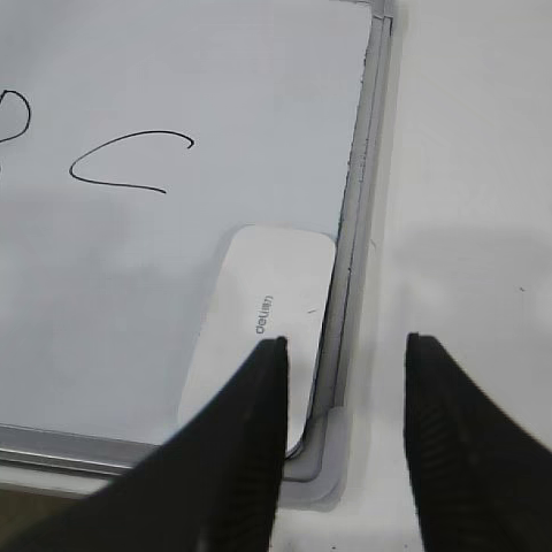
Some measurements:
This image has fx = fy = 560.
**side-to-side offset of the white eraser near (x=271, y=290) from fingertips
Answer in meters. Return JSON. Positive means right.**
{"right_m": -0.037}

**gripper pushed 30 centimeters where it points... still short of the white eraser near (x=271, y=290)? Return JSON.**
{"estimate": false}

